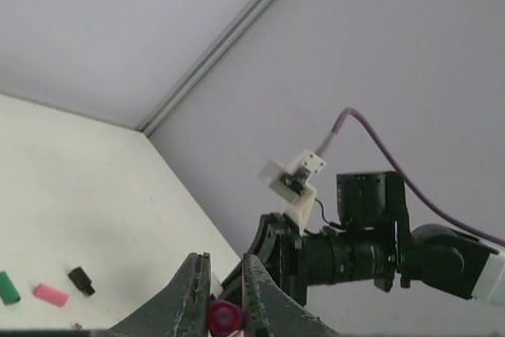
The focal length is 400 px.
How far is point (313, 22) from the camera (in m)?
0.79
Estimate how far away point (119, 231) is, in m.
0.57
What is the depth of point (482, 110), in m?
0.68
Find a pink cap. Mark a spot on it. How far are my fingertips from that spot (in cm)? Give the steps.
Where the fingertips would meet: pixel (227, 263), depth ~ 14.9 cm
Pink cap: pixel (54, 296), depth ~ 39.2 cm
Forward = object depth - fingertip depth = 39.2 - 14.9 = 24.3 cm
Right of the fingertips ~ -17.1 cm
Down from the fingertips ~ 6.3 cm
Distance = sqrt(forward**2 + right**2 + down**2) = sqrt(24.3**2 + (-17.1)**2 + 6.3**2) = 30.4 cm
